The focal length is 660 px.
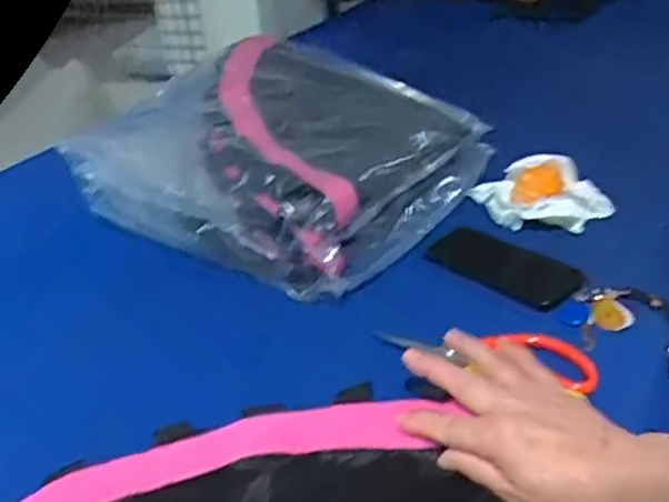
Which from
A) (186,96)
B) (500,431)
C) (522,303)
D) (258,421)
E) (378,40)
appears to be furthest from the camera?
(378,40)

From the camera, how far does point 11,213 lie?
838 millimetres

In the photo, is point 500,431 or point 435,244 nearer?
point 500,431

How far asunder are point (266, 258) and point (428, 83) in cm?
93.2

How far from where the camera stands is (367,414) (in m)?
0.529

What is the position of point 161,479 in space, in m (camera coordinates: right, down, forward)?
(-0.132, 0.174, 0.503)

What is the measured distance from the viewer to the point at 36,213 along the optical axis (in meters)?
0.840

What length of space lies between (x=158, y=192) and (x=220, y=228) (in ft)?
0.327

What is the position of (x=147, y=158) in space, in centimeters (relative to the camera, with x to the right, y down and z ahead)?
(-22.2, -11.0, 78.1)

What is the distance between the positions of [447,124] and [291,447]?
56.8cm

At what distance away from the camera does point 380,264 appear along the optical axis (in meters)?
0.723

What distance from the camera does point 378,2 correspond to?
1377 mm

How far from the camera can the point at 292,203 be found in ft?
2.251

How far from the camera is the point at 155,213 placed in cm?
79.1

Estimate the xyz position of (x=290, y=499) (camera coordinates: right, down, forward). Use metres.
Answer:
(-0.031, 0.173, 0.458)

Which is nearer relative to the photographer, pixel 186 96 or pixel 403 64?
pixel 186 96

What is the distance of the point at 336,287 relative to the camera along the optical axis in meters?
0.692

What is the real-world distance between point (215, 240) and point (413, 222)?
0.235 metres

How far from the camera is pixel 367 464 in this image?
0.480 m

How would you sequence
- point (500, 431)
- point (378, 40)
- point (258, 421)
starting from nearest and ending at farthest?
point (500, 431) → point (258, 421) → point (378, 40)

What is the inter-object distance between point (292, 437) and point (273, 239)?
0.238 metres

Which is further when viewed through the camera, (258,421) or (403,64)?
(403,64)

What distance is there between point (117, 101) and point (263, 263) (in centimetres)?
159.3
